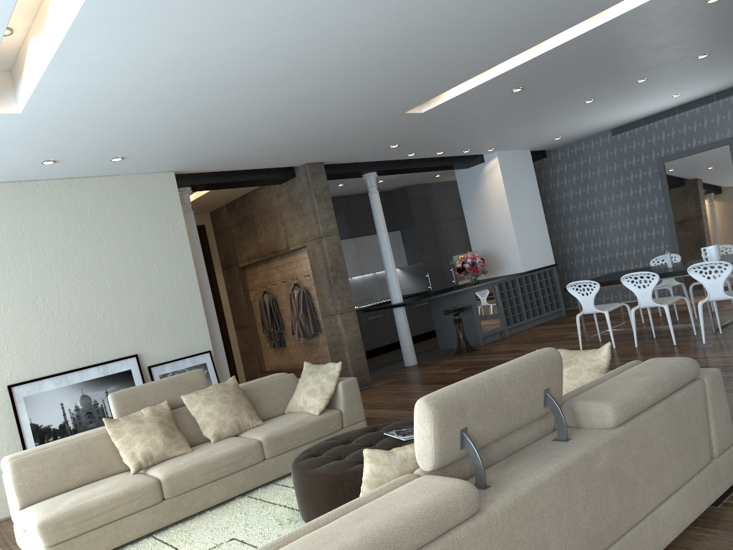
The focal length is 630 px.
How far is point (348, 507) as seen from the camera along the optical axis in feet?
6.61

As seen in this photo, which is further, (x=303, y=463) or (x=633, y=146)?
(x=633, y=146)

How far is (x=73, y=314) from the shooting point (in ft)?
20.2

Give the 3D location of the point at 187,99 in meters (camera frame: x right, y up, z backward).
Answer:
(-1.35, 1.33, -4.79)

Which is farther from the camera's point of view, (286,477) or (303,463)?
(286,477)

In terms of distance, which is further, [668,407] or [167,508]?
[167,508]

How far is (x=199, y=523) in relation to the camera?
14.0 feet

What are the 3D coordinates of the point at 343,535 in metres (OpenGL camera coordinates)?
(-0.06, -0.72, -1.76)

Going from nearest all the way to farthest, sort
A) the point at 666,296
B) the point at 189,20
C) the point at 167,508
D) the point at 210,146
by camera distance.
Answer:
the point at 189,20, the point at 167,508, the point at 210,146, the point at 666,296

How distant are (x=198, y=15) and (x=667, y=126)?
29.1ft

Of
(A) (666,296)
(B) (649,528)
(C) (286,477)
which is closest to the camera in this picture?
(B) (649,528)

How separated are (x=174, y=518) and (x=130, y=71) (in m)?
2.96

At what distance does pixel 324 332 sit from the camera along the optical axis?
861 cm

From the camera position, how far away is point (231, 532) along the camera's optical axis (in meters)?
3.95

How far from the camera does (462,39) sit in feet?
15.8

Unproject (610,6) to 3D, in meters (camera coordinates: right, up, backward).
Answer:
(1.85, 2.03, -4.80)

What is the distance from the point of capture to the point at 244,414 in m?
5.14

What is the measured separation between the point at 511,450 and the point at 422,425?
536 millimetres

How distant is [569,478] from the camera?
226 centimetres

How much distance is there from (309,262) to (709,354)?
487cm

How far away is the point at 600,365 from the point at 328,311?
521 cm

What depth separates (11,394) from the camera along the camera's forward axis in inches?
224

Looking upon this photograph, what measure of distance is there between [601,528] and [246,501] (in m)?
2.86
